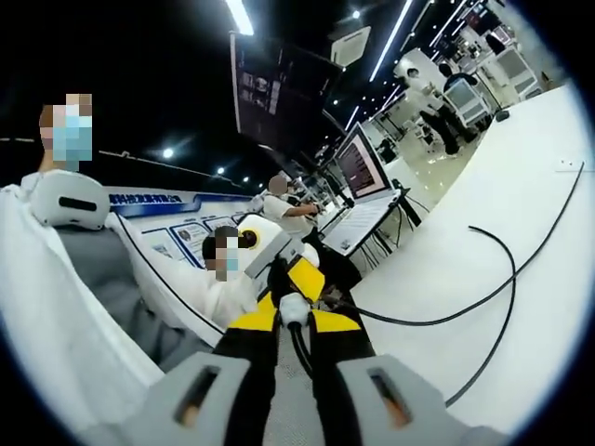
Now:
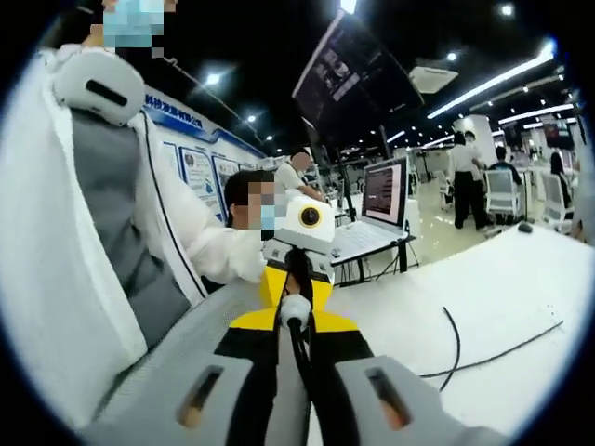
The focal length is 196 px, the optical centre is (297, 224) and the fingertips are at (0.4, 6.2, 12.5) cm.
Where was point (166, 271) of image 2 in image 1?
[189, 335]
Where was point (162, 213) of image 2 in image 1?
[169, 290]
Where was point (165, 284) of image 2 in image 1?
[189, 345]
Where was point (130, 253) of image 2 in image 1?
[147, 327]
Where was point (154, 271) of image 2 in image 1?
[178, 338]
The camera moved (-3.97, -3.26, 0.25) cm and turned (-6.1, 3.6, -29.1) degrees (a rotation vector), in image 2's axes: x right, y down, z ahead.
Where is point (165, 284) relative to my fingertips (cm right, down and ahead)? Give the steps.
In image 1: (189, 345)
Lens distortion: large, but it has little effect on this depth
With the camera's turn undone = (189, 345) rotated by (6.1, -3.6, 29.1) degrees = (137, 254)
Parallax in y = 254 - 284 = -30 px
Pixels from centre = 254 - 224 = 30 px
Depth = (focal length · move down - pixels from centre · move ahead) / parallax = (196 · (-3.26) - 30 · 0.25) / (-30) = (-638.96 - 7.5) / (-30) = -646.46 / (-30) = 21.5 cm
Right of the camera ≈ -18.2 cm
Down from the camera ≈ 8.3 cm
From the fingertips = (right, down, depth) - fingertips = (-18.2, 8.3, 21.5) - (0.4, 6.2, 12.5) = (-18.6, 2.1, 9.0) cm
Between the fingers? no
